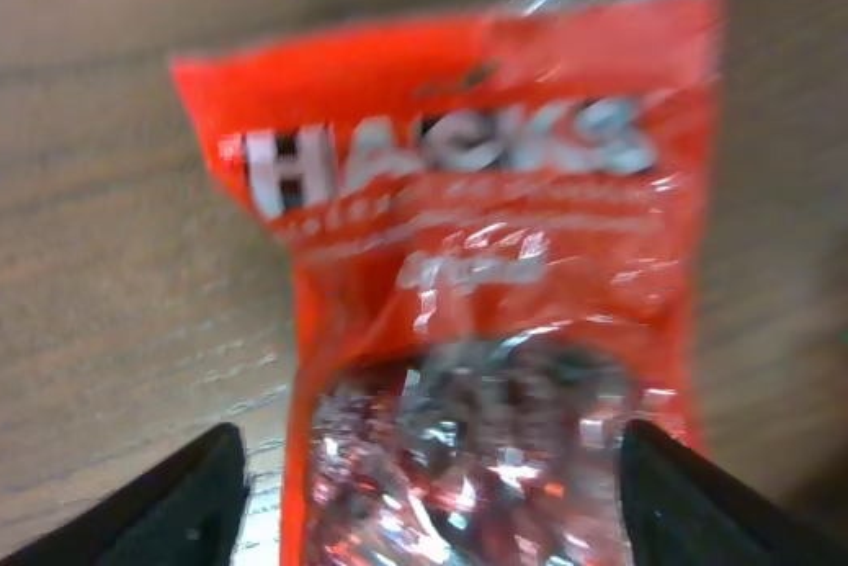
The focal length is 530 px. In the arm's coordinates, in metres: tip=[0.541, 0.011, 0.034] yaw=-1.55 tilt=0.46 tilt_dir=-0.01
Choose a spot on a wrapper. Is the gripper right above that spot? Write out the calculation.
Wrapper: pixel (459, 151)
Going straight down, the gripper lands at: (423, 446)
Error right in the image ≈ 0.006 m
Error up in the image ≈ 0.058 m
Image right, in the arm's axes = (cos(yaw), sin(yaw)) = (cos(-1.55), sin(-1.55)) = (0.021, -1.000)
Image up, in the arm's axes = (-sin(yaw), cos(yaw)) = (1.000, 0.021)
Move = error right × image right + error up × image up = 0.006 × (0.021, -1.000) + 0.058 × (1.000, 0.021) = (0.058, -0.005) m
New position = tip + move = (0.541, 0.011) + (0.058, -0.005) = (0.599, 0.006) m
Length of the move = √(0.058² + (-0.005)²) = 0.058 m
Lined up (within 0.02 m)? 0.058 ≥ 0.02, so no
